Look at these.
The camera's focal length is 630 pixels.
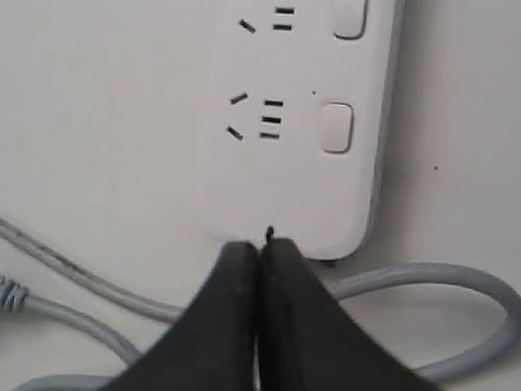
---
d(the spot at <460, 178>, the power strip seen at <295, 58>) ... 7.8 centimetres.
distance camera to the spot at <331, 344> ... 8.4 centimetres.
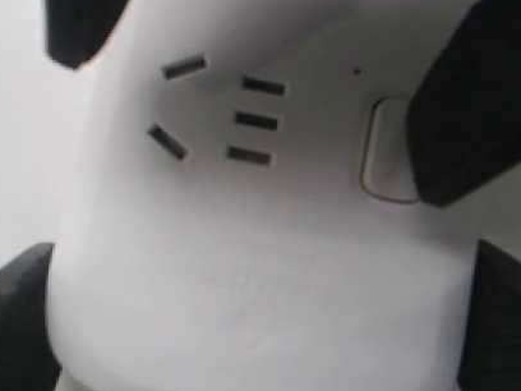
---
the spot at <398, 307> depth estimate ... 10.4 centimetres.
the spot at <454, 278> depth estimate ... 10.5 centimetres.
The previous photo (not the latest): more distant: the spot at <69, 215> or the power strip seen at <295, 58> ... The spot at <69, 215>.
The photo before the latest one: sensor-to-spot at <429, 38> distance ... 24.1 centimetres.
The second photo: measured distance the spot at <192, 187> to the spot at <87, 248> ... 2.0 centimetres.
